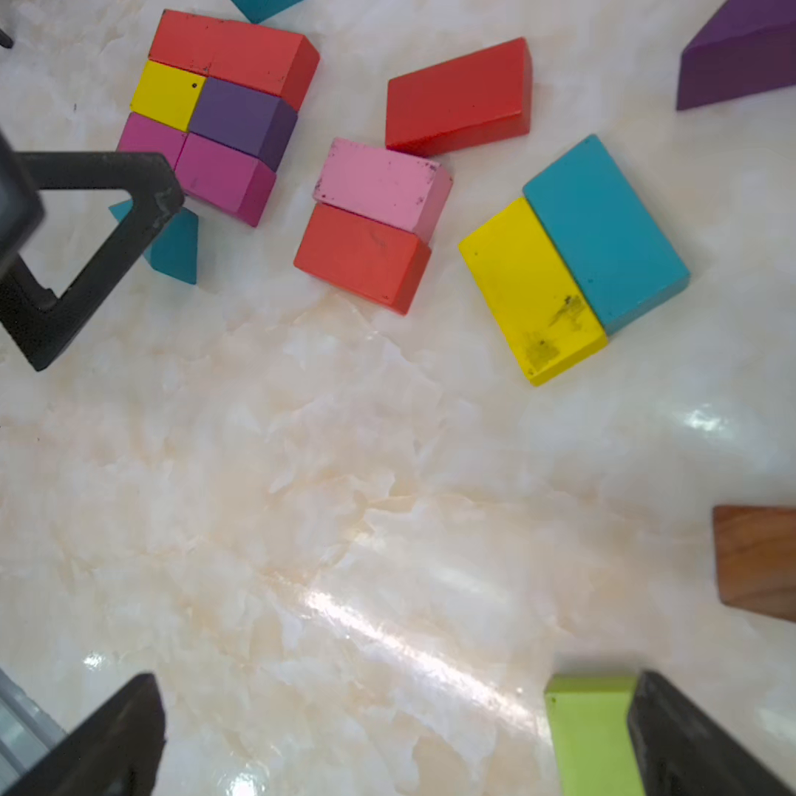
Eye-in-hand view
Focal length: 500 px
Is the separation between the purple wedge near (792, 46) and the tool tip below 9 cm?
a. Yes b. No

b. No

Is the separation between the green block near (598, 776) and the tool tip below 6 cm?
a. No b. Yes

a. No

